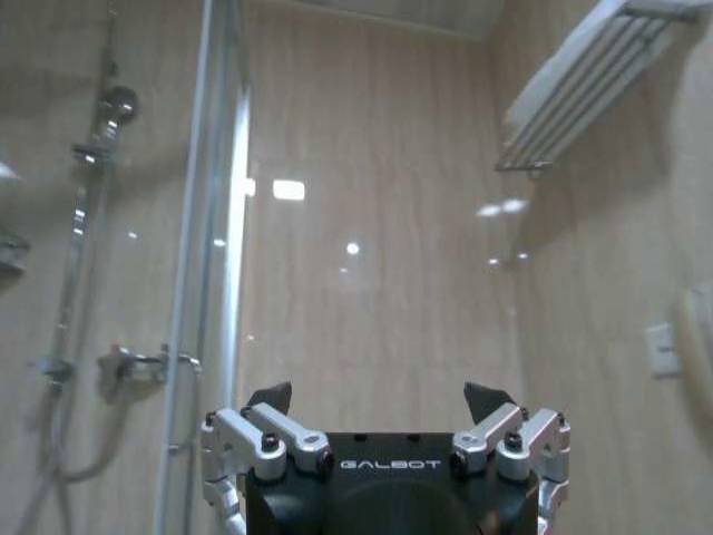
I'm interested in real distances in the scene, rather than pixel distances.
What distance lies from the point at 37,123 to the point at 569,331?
1.91 metres

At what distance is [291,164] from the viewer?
1435 millimetres

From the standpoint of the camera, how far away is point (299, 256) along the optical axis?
1363mm

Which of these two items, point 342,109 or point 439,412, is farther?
point 342,109

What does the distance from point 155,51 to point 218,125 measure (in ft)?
2.19

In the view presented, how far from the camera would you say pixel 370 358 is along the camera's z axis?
4.393 feet

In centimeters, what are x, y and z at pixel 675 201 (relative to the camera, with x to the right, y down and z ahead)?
(77.1, -12.4, 86.4)

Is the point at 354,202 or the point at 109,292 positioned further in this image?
the point at 354,202

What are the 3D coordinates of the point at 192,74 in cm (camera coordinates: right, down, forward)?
(-65.6, -57.9, 141.6)

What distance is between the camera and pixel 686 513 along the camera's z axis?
83.0 cm

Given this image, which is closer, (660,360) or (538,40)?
(660,360)

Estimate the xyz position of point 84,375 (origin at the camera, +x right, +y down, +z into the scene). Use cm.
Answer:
(-86.4, 24.9, 112.4)

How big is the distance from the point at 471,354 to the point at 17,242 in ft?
5.25

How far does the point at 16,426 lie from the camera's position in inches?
41.58

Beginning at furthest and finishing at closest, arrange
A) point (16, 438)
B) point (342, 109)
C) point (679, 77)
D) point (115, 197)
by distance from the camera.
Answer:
1. point (342, 109)
2. point (115, 197)
3. point (16, 438)
4. point (679, 77)

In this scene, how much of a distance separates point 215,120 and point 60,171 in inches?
27.77

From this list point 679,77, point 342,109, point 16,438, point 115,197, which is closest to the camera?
point 679,77

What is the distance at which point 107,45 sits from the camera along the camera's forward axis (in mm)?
1363

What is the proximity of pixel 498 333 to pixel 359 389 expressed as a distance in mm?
605

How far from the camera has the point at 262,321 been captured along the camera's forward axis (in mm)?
1286

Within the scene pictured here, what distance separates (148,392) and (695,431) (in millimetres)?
1487

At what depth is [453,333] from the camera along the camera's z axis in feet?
4.68

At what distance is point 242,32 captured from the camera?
126.0 centimetres
